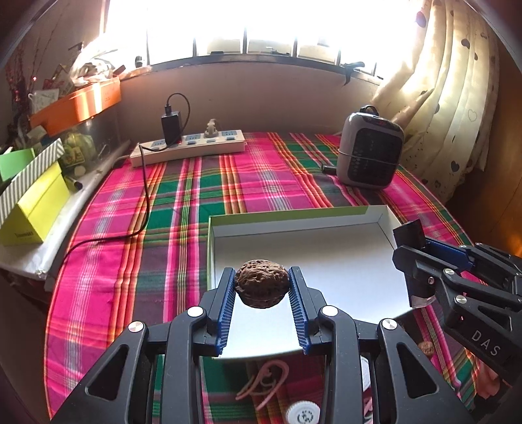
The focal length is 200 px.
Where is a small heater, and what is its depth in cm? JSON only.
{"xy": [370, 151], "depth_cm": 28.0}
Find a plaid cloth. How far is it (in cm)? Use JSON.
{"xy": [195, 202], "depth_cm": 28.3}
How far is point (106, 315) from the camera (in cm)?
15.2
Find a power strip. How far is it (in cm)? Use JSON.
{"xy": [189, 146], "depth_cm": 37.2}
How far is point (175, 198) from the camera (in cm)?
28.8
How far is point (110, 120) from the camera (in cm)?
39.2
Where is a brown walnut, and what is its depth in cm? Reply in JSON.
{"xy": [261, 287], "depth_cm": 10.2}
